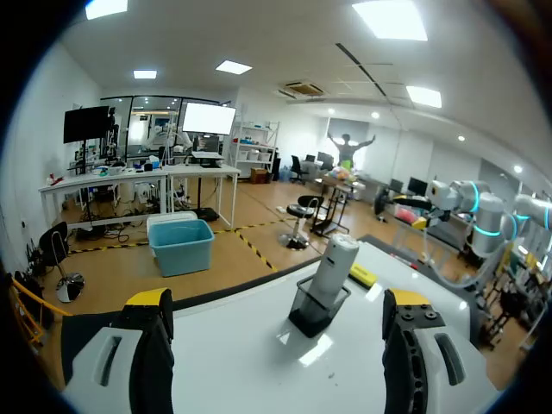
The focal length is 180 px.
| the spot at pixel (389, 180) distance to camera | 13.8 feet |
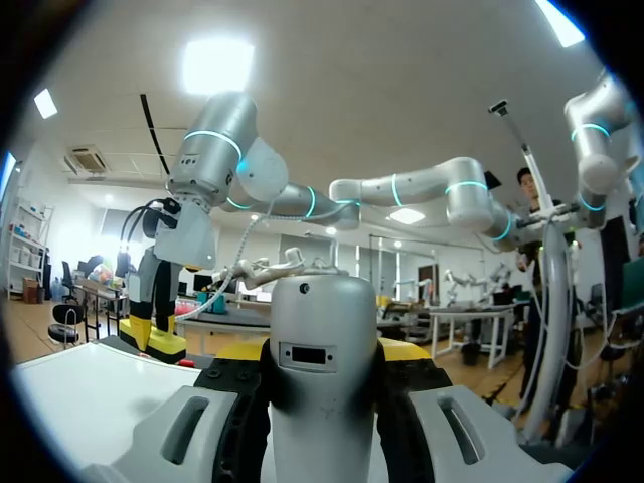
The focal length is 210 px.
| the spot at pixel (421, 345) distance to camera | 11.8 feet |
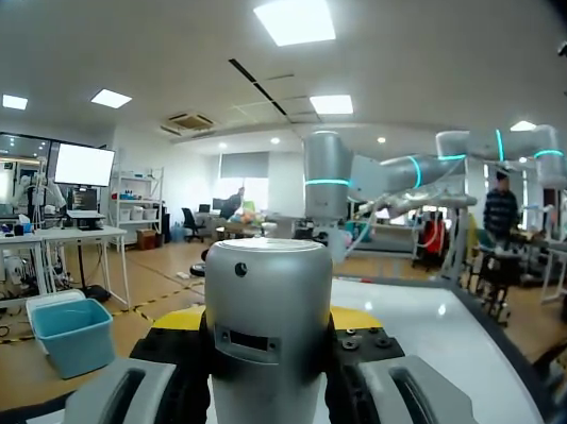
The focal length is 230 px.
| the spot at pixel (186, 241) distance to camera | 16.7 feet |
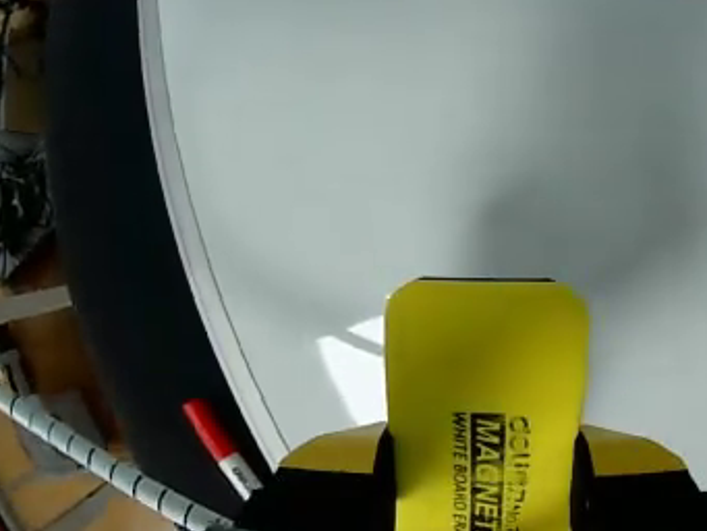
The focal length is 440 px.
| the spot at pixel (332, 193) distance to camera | 0.6 feet |
